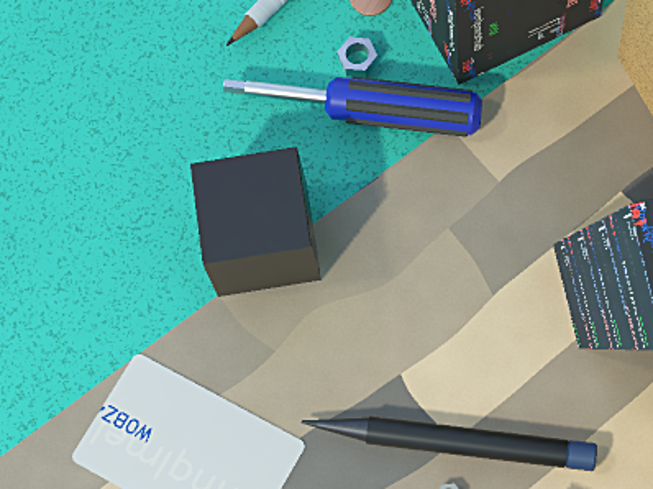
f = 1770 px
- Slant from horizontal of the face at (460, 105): 7 degrees
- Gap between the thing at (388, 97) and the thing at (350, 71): 0.7 centimeters
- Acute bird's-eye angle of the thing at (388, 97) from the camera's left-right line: 9 degrees
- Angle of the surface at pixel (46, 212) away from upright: 90 degrees
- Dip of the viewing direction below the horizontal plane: 70 degrees
